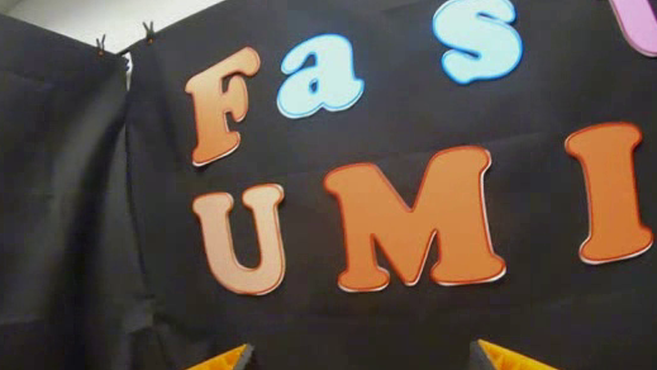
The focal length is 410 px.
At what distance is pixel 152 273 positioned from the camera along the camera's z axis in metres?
1.21

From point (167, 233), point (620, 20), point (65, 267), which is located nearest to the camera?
point (620, 20)

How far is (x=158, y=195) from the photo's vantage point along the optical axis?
1229 mm

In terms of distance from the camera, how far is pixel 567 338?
2.200 ft

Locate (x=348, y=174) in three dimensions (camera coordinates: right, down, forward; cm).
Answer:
(4.4, -2.7, 91.7)

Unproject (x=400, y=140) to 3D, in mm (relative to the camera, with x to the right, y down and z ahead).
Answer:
(154, -110, 874)

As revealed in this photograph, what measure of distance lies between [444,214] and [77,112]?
1182 millimetres

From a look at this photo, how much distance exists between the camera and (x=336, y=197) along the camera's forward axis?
92.9 centimetres

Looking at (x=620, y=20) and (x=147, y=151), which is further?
(x=147, y=151)

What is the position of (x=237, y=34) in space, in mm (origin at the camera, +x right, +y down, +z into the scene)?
(-281, -514, 1156)

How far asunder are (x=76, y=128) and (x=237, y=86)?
574mm

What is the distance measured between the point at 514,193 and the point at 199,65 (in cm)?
100.8

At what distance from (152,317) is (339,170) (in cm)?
80.1

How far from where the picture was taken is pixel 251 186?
1057 millimetres

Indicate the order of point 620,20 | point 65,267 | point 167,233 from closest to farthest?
1. point 620,20
2. point 65,267
3. point 167,233

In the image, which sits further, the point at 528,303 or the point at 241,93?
the point at 241,93

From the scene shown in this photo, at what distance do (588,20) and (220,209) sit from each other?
1055 mm

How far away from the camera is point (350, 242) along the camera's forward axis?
902 millimetres

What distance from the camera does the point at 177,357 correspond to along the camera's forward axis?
1127 millimetres

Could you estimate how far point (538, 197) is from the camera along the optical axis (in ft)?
2.40

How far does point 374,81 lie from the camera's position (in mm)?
920

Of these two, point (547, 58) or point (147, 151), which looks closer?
point (547, 58)

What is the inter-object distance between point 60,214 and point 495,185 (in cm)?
113.2
